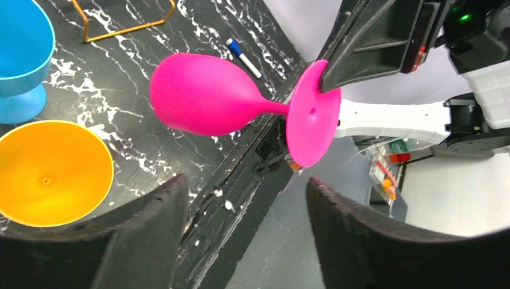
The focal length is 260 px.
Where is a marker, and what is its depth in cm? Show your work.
Location: (233, 45)
Edges: (228, 39), (258, 78)
Size in pixels = √((258 − 228)² + (78 − 39)²) = 49 px
Real size ≈ 10.7 cm
Distance from the camera = focal length × real size ÷ size in pixels = 260 × 10.7 ÷ 49 = 56.8 cm
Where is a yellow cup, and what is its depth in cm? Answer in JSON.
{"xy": [55, 156], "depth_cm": 26.0}
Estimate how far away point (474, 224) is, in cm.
210.2
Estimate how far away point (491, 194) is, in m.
2.191
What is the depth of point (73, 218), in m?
0.207
